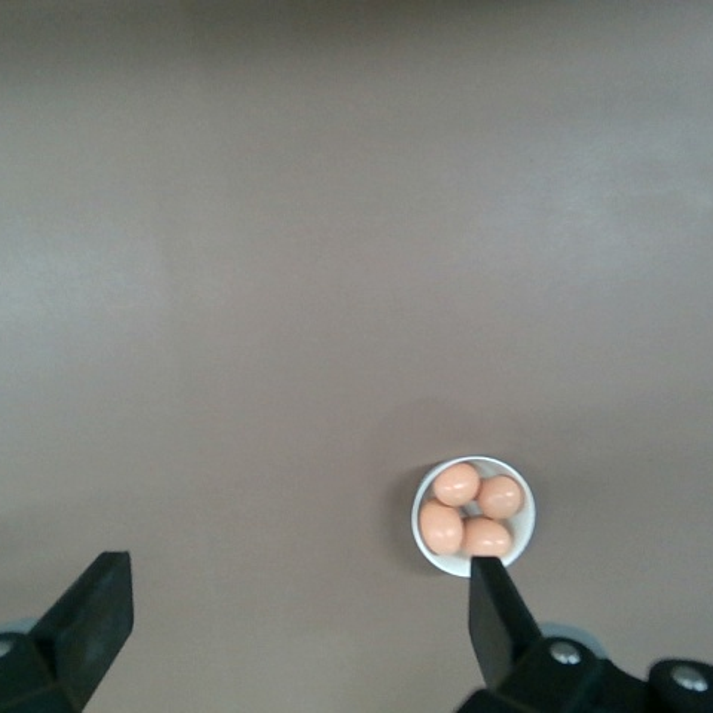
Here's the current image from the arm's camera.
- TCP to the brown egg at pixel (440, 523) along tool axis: 36.7 cm.
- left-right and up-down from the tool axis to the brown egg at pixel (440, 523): Right by 10.6 cm and down by 14.0 cm.
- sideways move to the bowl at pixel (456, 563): Right by 12.3 cm.
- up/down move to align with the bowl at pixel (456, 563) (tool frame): Down by 18.1 cm.
